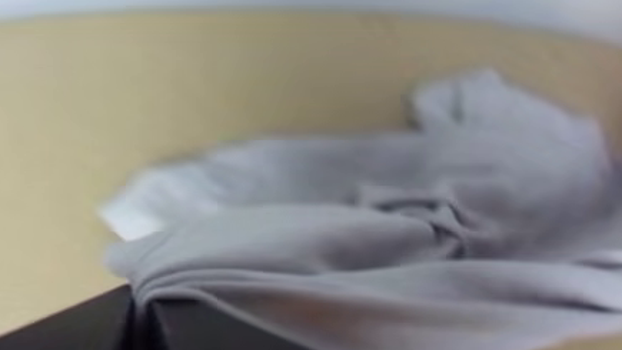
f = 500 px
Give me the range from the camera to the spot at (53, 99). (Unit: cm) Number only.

36.0

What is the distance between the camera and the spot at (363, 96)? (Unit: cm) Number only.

46.5

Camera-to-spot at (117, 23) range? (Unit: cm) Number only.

42.2

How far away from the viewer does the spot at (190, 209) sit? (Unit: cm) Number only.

34.0

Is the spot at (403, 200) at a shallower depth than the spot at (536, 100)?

yes

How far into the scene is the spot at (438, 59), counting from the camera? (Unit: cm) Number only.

53.5

